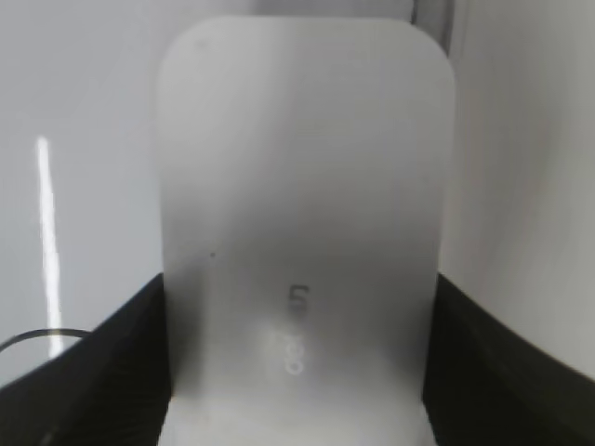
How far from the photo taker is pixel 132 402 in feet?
0.273

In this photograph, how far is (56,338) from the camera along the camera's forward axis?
0.198 metres

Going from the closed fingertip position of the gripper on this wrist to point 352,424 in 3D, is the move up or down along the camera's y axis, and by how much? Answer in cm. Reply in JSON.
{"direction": "down", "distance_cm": 2.9}

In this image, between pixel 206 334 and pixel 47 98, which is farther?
pixel 47 98

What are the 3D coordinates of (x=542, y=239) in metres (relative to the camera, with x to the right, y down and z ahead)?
(0.098, 0.014, 0.186)

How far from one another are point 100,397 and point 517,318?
0.174m

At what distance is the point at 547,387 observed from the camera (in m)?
0.070

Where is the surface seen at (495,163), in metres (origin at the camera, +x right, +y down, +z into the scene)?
(0.078, -0.017, 0.183)

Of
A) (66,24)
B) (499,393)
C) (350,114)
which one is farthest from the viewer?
(66,24)

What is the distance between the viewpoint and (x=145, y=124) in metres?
0.178

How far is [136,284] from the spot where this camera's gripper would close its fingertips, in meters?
0.096

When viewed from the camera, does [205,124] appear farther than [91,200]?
No

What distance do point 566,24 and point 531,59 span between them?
0.056 ft

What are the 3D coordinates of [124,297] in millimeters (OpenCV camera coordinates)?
(-73, 38, 192)

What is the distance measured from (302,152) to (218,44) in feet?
0.095

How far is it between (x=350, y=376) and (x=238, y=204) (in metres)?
0.050

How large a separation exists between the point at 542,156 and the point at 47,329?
217mm

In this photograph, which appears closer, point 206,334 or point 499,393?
point 499,393

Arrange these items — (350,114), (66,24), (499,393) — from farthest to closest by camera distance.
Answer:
1. (66,24)
2. (350,114)
3. (499,393)

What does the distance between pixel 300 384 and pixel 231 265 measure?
0.113ft

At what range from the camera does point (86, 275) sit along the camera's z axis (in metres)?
0.191

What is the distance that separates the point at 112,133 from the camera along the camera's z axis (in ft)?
0.589

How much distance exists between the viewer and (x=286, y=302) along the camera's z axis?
10.7cm

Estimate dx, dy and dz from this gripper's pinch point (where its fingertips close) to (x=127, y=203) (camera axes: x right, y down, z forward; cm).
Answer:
(-6.8, -2.6, 6.3)

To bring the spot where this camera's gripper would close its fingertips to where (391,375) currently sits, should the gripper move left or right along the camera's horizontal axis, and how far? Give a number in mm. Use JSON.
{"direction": "right", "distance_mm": 24}

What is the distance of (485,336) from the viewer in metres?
0.086

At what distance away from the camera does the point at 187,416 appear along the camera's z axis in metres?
0.113
